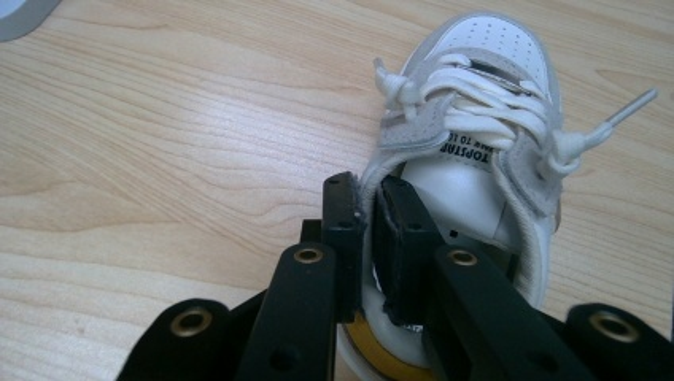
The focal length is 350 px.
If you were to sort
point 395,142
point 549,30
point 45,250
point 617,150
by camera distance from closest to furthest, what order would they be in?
point 395,142 < point 45,250 < point 617,150 < point 549,30

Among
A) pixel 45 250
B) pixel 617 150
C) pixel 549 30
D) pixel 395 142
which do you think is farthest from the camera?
pixel 549 30

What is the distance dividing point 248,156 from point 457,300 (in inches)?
5.02

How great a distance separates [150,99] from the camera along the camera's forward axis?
6.87 inches

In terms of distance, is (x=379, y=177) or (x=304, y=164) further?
(x=304, y=164)

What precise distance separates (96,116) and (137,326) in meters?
0.105

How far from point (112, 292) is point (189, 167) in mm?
63

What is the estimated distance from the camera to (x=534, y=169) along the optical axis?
89mm

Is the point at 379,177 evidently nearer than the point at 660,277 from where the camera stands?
Yes

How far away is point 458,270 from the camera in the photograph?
0.067m

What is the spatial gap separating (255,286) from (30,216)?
0.107 metres

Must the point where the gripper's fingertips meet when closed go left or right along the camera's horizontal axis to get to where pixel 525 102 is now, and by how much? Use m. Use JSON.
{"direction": "right", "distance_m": 0.042}

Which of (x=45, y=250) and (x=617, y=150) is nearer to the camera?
(x=45, y=250)

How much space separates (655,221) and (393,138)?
0.495ft

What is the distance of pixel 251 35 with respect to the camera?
0.189 meters

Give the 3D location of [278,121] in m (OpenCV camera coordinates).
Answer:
(-0.029, -0.034, 0.172)

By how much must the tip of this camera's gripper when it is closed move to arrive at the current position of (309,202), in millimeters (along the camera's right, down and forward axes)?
(-21, -1, 46)

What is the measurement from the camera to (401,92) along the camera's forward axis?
3.78 inches

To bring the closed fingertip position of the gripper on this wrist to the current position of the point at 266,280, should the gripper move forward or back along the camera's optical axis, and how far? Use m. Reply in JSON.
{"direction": "forward", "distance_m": 0.035}

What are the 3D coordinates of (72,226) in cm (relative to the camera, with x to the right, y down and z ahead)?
(-11.8, 1.6, 15.3)

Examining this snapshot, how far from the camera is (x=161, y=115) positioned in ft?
0.564

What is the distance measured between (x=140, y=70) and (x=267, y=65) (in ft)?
0.218

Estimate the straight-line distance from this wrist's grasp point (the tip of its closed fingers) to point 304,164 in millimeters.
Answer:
61

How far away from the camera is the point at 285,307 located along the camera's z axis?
5.8 cm

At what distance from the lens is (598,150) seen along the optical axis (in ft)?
0.561

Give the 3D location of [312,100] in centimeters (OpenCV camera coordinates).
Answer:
(-1.2, -4.6, 17.6)

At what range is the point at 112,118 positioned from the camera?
0.171m
